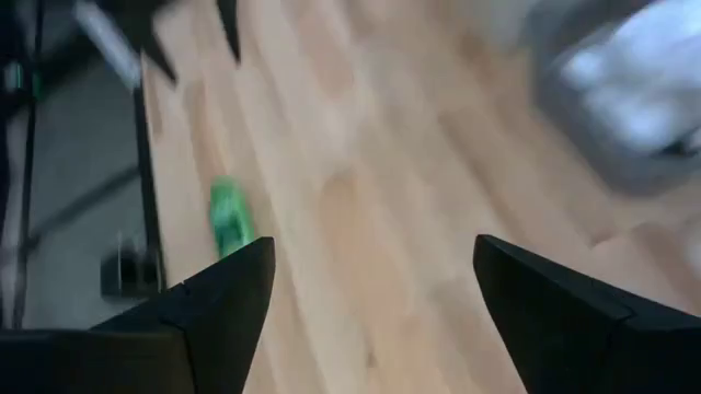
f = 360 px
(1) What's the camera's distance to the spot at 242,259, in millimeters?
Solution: 87 mm.
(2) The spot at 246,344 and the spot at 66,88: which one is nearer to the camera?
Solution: The spot at 246,344.
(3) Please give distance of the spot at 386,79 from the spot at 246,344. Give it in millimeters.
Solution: 318 mm.
